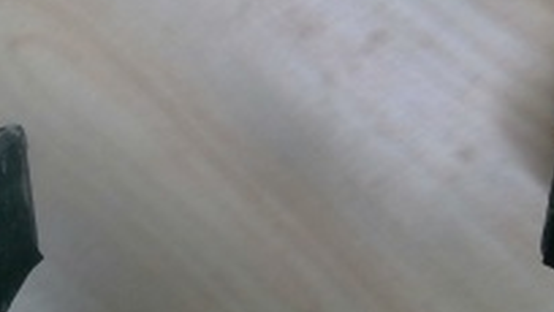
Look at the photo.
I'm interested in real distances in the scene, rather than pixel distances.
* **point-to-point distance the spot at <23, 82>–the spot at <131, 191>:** 3.7 centimeters
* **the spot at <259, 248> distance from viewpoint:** 15.5 centimeters
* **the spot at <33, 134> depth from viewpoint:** 14.3 centimeters
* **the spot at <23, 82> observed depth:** 14.1 centimeters
